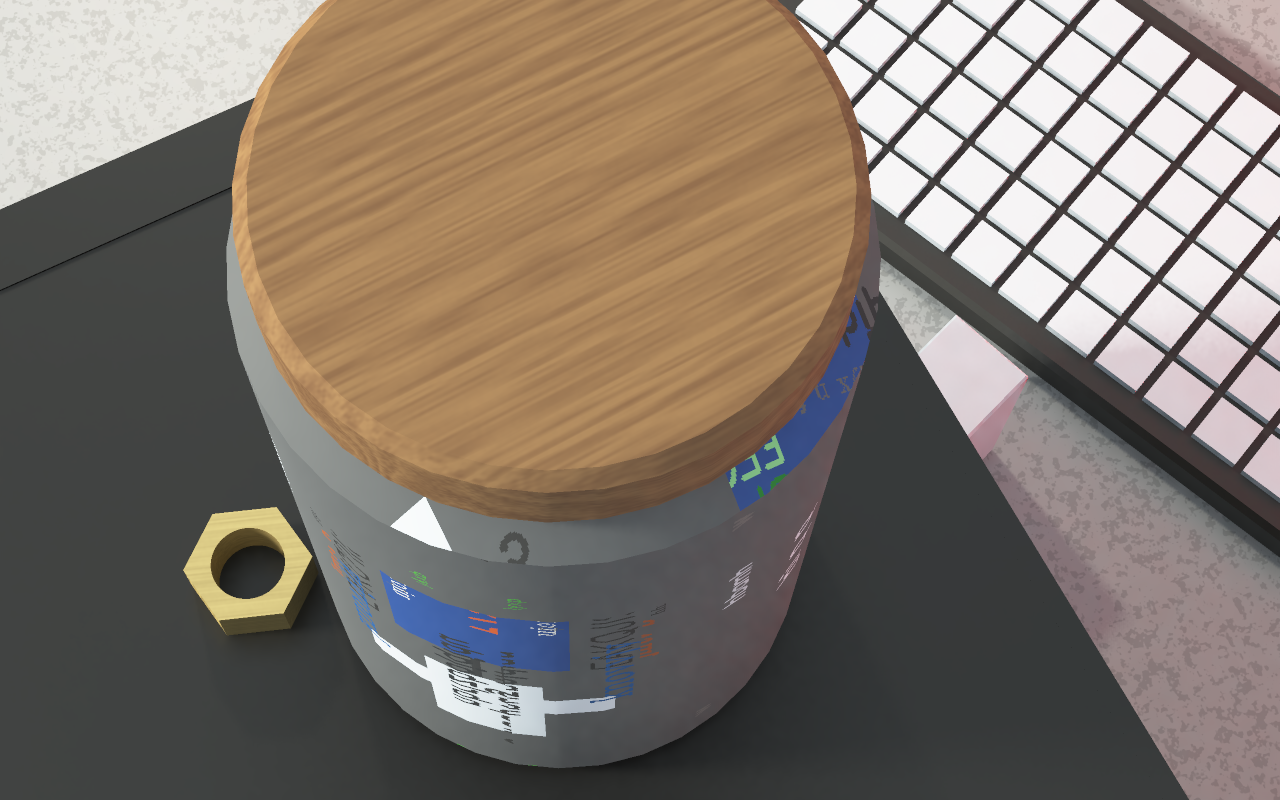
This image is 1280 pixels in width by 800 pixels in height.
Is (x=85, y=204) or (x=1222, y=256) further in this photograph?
(x=1222, y=256)

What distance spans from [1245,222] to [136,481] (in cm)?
44.5

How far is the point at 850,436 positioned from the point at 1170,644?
32.5 cm

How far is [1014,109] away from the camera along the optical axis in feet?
2.474

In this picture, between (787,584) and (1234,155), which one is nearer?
(787,584)

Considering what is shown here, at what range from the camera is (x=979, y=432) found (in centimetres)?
66.9

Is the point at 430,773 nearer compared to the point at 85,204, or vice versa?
the point at 430,773

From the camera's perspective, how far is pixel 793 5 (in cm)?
76.7

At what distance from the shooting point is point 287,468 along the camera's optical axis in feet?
0.983

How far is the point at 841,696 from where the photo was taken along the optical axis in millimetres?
395

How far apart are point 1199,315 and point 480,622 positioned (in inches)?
18.74

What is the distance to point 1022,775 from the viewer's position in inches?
15.39

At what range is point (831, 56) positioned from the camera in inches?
29.78

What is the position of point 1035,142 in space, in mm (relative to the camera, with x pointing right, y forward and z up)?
(130, 747, 85)

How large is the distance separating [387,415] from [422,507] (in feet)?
0.059

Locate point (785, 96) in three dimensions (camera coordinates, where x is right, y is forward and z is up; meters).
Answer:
(0.018, 0.274, 0.037)

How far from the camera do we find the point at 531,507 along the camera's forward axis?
0.861 feet
